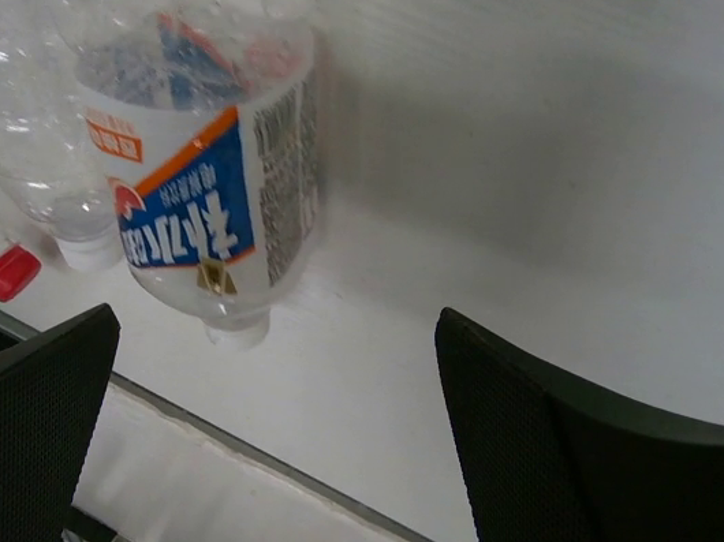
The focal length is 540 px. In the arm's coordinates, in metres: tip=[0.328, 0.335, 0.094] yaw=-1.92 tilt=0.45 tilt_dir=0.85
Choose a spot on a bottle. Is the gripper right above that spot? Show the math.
Bottle: at (183, 12)
Spot straight below the gripper: (367, 172)
Offset right in the image ≈ -0.071 m
Offset up in the image ≈ 0.050 m
Image right, in the arm's axes = (cos(yaw), sin(yaw)) = (cos(-1.92), sin(-1.92)) = (-0.342, -0.940)
Image up, in the arm's axes = (-sin(yaw), cos(yaw)) = (0.940, -0.342)
Move = offset right × image right + offset up × image up = -0.071 × (-0.342, -0.940) + 0.050 × (0.940, -0.342) = (0.071, 0.050) m
New position = tip + move = (0.328, 0.335) + (0.071, 0.050) = (0.399, 0.385) m
Distance to move = √(0.071² + 0.050²) = 0.087 m
Lined up (within 0.02 m)? 0.087 ≥ 0.02, so no
